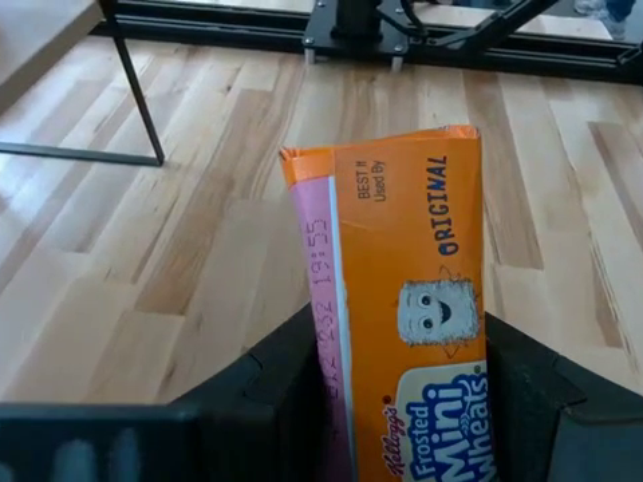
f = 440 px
(1) 8.9 cm: is the point at x=436, y=346 farther than that from the camera? (Y/N)
Solution: N
(2) Along the viewing direction, how far away is the point at x=477, y=248 in cm?
Solution: About 7.4 cm
(3) distance from camera to the point at x=283, y=292 in cm?
Solution: About 32.4 cm
(4) Compute the depth difference, the point at x=201, y=142 minus the point at x=422, y=387. In cm, please.
Solution: About 36.7 cm
(5) What's the range from the camera to the point at x=231, y=131 in cm?
Solution: About 44.8 cm
(6) Please report the distance between the lens and the point at x=59, y=126. In cm, please.
Solution: About 45.3 cm
(7) what is distance between the point at x=436, y=346 and the point at x=231, y=131
In cm, please.
Solution: About 41.3 cm
